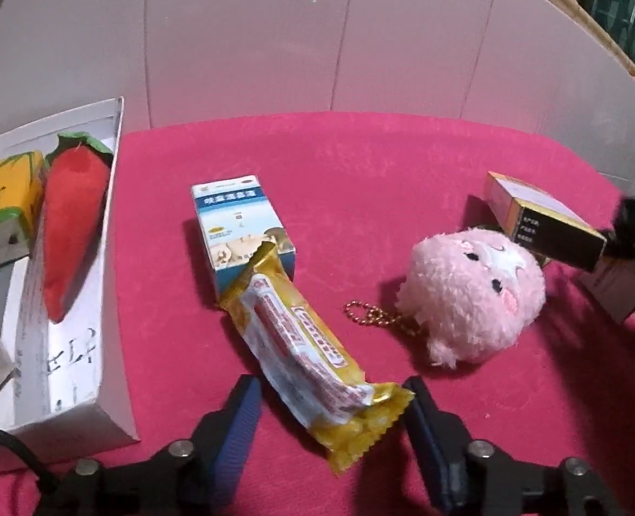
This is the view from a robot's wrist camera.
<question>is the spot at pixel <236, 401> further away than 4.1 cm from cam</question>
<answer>Yes</answer>
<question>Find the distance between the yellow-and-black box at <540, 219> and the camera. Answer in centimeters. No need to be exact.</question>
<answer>13 cm</answer>
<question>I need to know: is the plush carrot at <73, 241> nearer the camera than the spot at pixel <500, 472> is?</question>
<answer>No</answer>
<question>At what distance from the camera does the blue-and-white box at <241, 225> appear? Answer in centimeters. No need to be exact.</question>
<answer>15 cm</answer>
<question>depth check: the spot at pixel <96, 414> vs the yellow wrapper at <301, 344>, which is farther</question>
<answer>The yellow wrapper at <301, 344></answer>
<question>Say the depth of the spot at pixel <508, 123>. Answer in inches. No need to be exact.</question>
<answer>17 in</answer>
